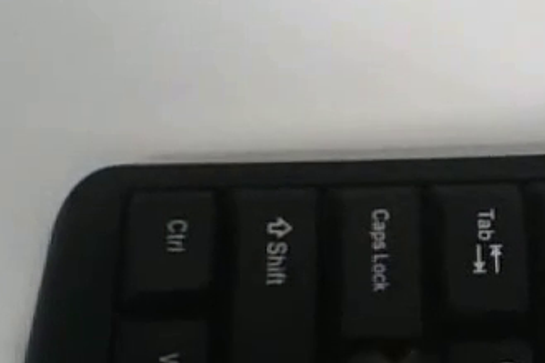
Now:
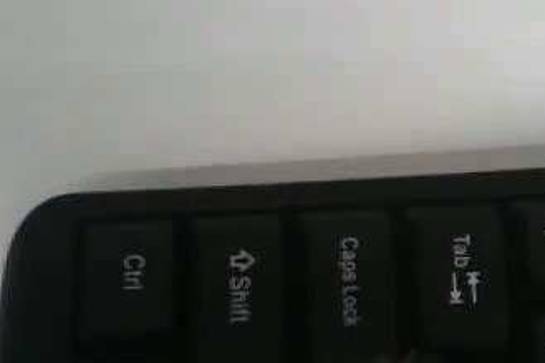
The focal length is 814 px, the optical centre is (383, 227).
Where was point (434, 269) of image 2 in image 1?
[459, 241]
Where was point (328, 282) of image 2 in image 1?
[360, 250]
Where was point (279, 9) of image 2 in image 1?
[315, 8]
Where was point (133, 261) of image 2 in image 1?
[176, 225]
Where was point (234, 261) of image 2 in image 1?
[271, 228]
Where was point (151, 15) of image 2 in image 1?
[196, 10]
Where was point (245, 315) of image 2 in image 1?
[281, 278]
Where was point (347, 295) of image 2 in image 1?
[376, 263]
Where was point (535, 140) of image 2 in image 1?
out of view
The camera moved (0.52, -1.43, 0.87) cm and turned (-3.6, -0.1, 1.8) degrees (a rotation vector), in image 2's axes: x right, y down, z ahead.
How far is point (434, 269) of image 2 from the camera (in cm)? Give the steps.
In image 1: (459, 241)
Lens distortion: small
With the camera's turn undone = (459, 241) rotated by (3.6, 0.1, -1.8) degrees = (460, 187)
Parallax in y = 187 - 269 = -82 px
Pixels from centre = 187 - 227 = -40 px
Depth = (focal length * move down - pixels from centre * move ahead) / parallax = (814 * (-1.43) - (-40) * 0.87) / (-82) = (-1164.02 - (-34.8)) / (-82) = -1129.22 / (-82) = 13.8 cm
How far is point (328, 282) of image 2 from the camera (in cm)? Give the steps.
In image 1: (360, 250)
Lens distortion: small
With the camera's turn undone = (360, 250) rotated by (3.6, 0.1, -1.8) degrees = (361, 200)
Parallax in y = 200 - 282 = -82 px
Pixels from centre = 200 - 227 = -27 px
Depth = (focal length * move down - pixels from centre * move ahead) / parallax = (814 * (-1.43) - (-27) * 0.87) / (-82) = (-1164.02 - (-23.49)) / (-82) = -1140.53 / (-82) = 13.9 cm
